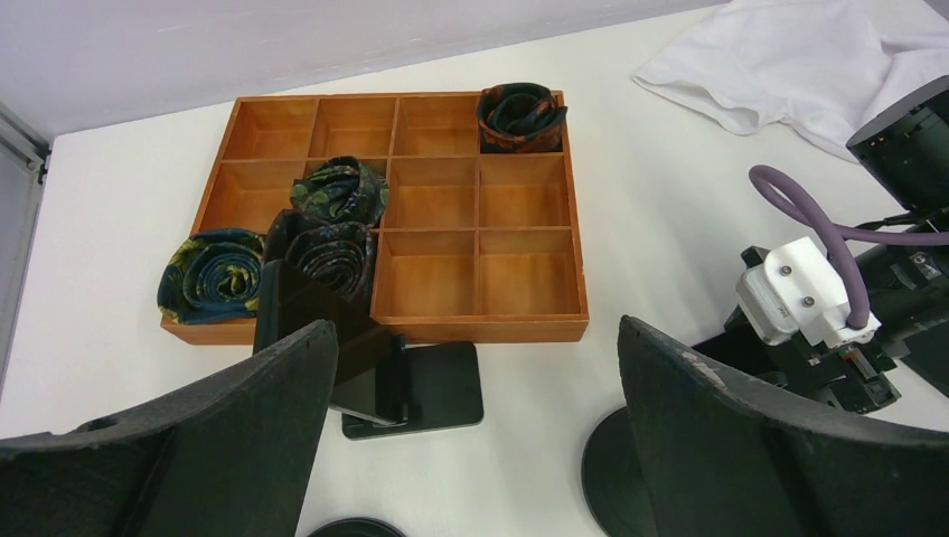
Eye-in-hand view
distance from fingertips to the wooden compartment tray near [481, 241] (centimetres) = 29.3
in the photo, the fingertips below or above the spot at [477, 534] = above
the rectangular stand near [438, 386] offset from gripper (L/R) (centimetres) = left 3.4
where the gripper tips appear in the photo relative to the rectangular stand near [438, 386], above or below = above
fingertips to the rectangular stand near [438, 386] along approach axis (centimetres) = 9.9
